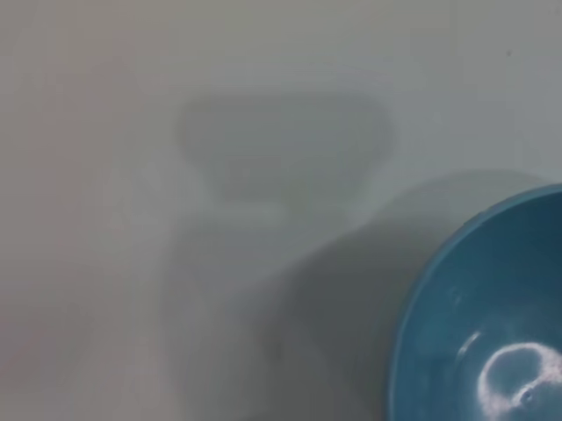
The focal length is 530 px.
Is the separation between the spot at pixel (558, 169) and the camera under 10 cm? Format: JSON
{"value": false}
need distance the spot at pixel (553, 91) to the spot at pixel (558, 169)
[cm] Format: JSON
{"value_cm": 4.0}
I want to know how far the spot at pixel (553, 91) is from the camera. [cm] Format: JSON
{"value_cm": 25.9}
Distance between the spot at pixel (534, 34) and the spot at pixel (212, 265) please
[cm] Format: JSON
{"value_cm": 19.4}
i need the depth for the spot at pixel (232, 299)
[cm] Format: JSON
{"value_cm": 23.5}
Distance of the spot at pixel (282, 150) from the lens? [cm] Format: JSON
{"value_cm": 25.3}
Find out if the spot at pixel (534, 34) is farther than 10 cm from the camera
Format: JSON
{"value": true}
